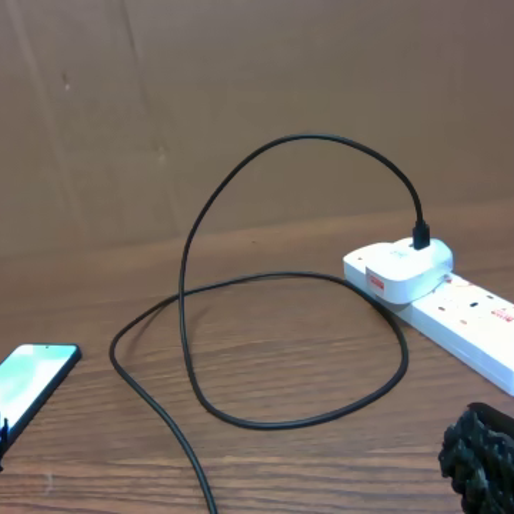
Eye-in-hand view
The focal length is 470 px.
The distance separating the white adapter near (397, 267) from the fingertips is 0.316 m.
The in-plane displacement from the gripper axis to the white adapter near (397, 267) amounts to 0.132 m right and 0.096 m down.
